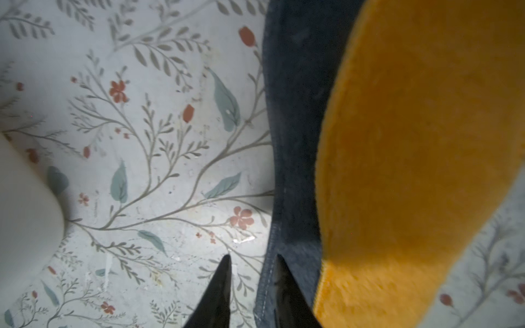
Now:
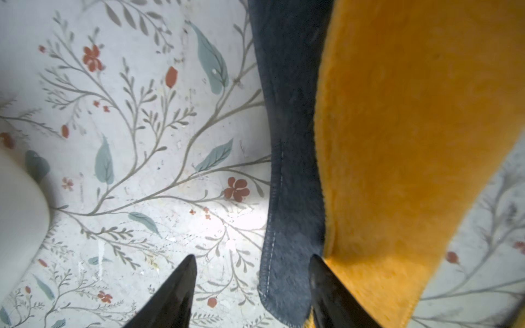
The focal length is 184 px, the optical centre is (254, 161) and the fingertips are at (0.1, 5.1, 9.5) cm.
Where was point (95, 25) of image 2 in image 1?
[123, 64]
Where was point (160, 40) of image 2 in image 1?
[181, 81]
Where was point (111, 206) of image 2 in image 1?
[122, 223]
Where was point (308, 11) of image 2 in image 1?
[315, 71]
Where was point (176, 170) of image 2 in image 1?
[186, 195]
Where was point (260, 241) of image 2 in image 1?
[260, 268]
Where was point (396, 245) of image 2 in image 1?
[388, 286]
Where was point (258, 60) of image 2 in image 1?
[268, 106]
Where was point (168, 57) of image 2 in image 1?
[187, 96]
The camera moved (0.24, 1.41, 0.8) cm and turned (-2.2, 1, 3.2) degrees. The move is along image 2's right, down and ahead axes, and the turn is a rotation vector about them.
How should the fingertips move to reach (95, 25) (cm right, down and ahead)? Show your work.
Match in image 1: (123, 64)
Lens distortion: small
Corrected for the turn = (123, 64) rotated by (2.2, -1, -3.2) degrees = (110, 61)
Parallax in y = 61 - 25 = 36 px
Pixels from centre = 61 - 161 = -100 px
Depth = (focal length * move down - pixels from centre * move ahead) / parallax = (184 * 1.41 - (-100) * 0.8) / 36 = (259.44 - (-80)) / 36 = 339.44 / 36 = 9.4 cm
Right of the camera ≈ -8.2 cm
Down from the camera ≈ -6.5 cm
From the fingertips = (right, down, depth) - fingertips = (-8.2, -6.5, 9.4) - (0.1, 5.1, 9.5) = (-8.3, -11.6, -0.1) cm
If I closed now, would that point be between the fingertips? no
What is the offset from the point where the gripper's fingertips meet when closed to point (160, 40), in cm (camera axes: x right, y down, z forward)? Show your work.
Match in image 1: (181, 81)
Lens distortion: small
Corrected for the turn = (181, 81) rotated by (2.2, -1, -3.2) degrees = (171, 76)
Parallax in y = 76 - 40 = 36 px
Pixels from centre = 76 - 161 = -85 px
Depth = (focal length * move down - pixels from centre * move ahead) / parallax = (184 * 1.41 - (-85) * 0.8) / 36 = (259.44 - (-68)) / 36 = 327.44 / 36 = 9.1 cm
Right of the camera ≈ -4.6 cm
Down from the camera ≈ -5.5 cm
From the fingertips = (right, down, depth) - fingertips = (-4.6, -5.5, 9.1) - (0.1, 5.1, 9.5) = (-4.7, -10.6, -0.4) cm
If I closed now, would that point be between the fingertips? no
